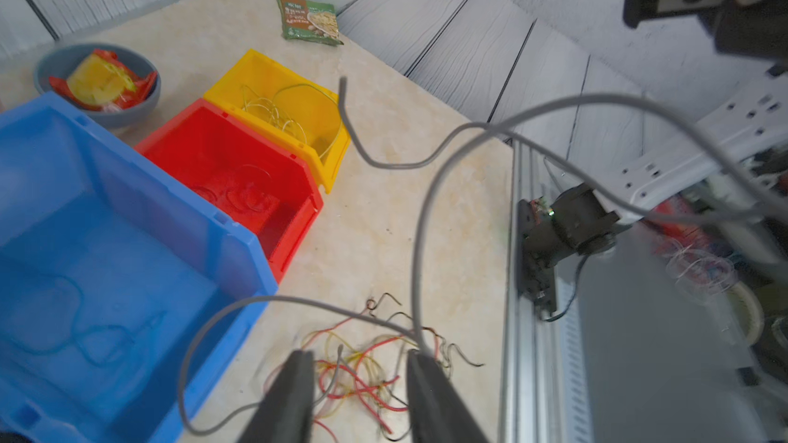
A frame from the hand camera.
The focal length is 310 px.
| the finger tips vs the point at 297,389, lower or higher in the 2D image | higher |
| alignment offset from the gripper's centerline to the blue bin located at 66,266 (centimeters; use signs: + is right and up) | -25.8, -10.5 |
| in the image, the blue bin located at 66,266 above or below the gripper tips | above |
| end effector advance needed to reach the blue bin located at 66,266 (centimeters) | 15.9 |
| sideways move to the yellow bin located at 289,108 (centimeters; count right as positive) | -9.2 |
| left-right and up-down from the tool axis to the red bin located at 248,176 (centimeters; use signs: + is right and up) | -12.9, -8.7 |
